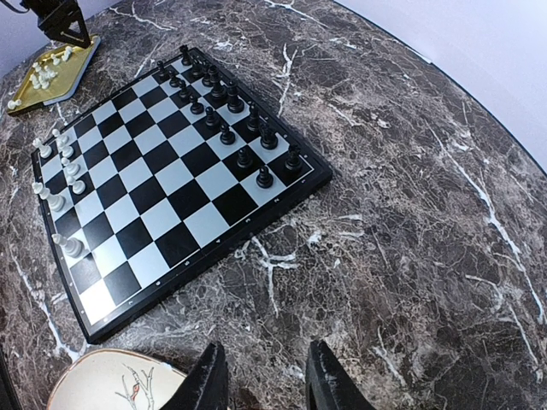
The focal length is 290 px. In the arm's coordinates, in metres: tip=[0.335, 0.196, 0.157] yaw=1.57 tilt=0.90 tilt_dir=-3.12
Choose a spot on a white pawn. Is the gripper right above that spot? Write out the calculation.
White pawn: at (73, 247)
Going straight down, the gripper lands at: (272, 346)
Gap right in the image ≈ -0.194 m
Gap up in the image ≈ 0.077 m
Image right, in the arm's axes = (cos(yaw), sin(yaw)) = (cos(1.57), sin(1.57)) = (0.001, 1.000)
Image up, in the arm's axes = (-sin(yaw), cos(yaw)) = (-1.000, 0.001)
Move = gap right × image right + gap up × image up = -0.194 × (0.001, 1.000) + 0.077 × (-1.000, 0.001) = (-0.077, -0.194) m
Goal = tip + move = (0.335, 0.196) + (-0.077, -0.194) = (0.258, 0.002) m
Length of the move = √((-0.077)² + (-0.194)²) = 0.209 m
Lined up (within 0.02 m)? 0.209 ≥ 0.02, so no
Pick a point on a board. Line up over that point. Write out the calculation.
Board: at (167, 204)
Going straight down, the gripper lands at: (272, 346)
Gap right in the image ≈ -0.098 m
Gap up in the image ≈ 0.125 m
Image right, in the arm's axes = (cos(yaw), sin(yaw)) = (cos(1.57), sin(1.57)) = (0.001, 1.000)
Image up, in the arm's axes = (-sin(yaw), cos(yaw)) = (-1.000, 0.001)
Move = gap right × image right + gap up × image up = -0.098 × (0.001, 1.000) + 0.125 × (-1.000, 0.001) = (-0.125, -0.098) m
Goal = tip + move = (0.335, 0.196) + (-0.125, -0.098) = (0.210, 0.098) m
Length of the move = √((-0.125)² + (-0.098)²) = 0.159 m
Lined up already (within 0.02 m)? 0.159 ≥ 0.02, so no
